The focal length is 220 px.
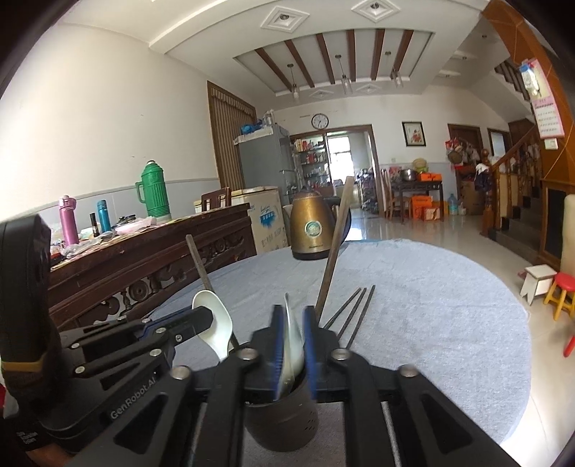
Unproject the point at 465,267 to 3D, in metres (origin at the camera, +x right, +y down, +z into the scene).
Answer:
(0.444, 0.035, 0.435)

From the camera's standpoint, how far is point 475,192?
312.1 cm

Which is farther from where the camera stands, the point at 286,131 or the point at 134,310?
the point at 286,131

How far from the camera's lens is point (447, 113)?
3120mm

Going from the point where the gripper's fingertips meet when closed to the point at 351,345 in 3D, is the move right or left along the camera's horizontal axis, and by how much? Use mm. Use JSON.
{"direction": "right", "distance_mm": 88}

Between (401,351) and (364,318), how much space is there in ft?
0.344

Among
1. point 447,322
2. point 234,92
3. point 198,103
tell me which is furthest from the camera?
point 234,92

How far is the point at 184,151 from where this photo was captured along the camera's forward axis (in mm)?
1931

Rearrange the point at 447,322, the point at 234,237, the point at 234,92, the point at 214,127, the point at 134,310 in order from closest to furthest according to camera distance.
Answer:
the point at 447,322 → the point at 134,310 → the point at 234,237 → the point at 214,127 → the point at 234,92

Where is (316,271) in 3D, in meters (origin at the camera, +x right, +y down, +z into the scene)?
(0.071, 0.048, 0.606)

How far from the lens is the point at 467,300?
0.316m

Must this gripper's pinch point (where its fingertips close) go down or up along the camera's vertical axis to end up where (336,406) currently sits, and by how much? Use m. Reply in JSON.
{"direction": "down", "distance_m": 0.136}

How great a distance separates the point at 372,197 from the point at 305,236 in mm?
4373

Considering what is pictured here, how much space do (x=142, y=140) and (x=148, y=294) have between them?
1.627 m

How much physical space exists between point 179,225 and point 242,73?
3.066 metres

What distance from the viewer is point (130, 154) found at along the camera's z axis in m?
1.302

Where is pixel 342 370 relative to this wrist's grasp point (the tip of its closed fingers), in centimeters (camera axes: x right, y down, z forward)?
(1.7, 0.6, -5.9)

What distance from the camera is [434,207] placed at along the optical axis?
3425 mm

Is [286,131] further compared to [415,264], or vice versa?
[286,131]

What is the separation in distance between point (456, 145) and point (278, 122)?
3.966 metres

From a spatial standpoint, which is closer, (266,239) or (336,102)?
(266,239)

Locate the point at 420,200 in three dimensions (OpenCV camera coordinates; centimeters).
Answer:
(238.0, -96.9, 349.8)

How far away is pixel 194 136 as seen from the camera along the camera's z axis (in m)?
2.081

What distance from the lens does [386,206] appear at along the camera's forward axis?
13.862ft

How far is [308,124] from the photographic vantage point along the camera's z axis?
4157 millimetres

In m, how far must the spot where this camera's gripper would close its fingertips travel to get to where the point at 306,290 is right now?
0.379

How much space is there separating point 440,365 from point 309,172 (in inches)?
186.39
